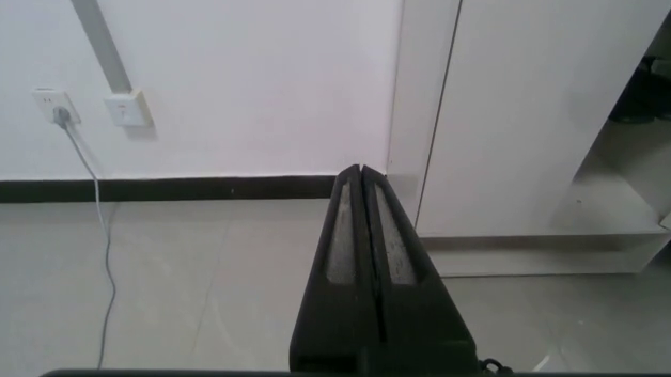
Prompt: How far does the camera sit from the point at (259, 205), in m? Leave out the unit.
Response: 0.754

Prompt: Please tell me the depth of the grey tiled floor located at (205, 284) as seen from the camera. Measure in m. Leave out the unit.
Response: 0.620

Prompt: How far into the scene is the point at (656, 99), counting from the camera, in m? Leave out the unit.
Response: 0.465

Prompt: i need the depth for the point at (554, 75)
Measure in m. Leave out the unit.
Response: 0.386

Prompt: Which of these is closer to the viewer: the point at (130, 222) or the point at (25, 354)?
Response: point at (25, 354)

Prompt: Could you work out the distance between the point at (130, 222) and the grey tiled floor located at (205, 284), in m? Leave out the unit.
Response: 0.236

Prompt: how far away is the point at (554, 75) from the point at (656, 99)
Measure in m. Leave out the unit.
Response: 0.203

